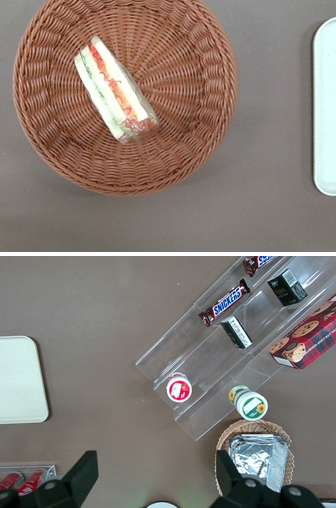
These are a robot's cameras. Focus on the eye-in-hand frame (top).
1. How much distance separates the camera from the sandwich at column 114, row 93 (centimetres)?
45.1
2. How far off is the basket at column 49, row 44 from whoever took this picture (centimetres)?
50.6
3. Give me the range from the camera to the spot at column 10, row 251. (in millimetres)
586
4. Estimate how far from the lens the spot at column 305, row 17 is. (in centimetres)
54.9
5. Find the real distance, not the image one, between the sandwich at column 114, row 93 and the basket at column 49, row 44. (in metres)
0.132
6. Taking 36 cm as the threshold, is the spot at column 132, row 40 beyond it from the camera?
yes
